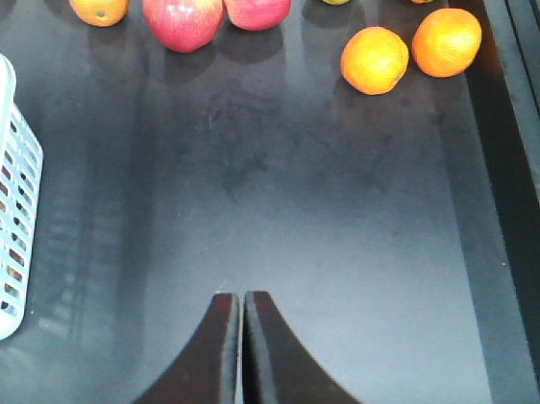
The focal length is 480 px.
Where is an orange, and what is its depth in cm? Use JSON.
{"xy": [446, 43], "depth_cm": 52.9}
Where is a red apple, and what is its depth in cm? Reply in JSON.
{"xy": [185, 21], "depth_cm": 54.6}
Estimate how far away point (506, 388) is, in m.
0.452
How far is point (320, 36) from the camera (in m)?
0.612
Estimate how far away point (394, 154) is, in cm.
54.6
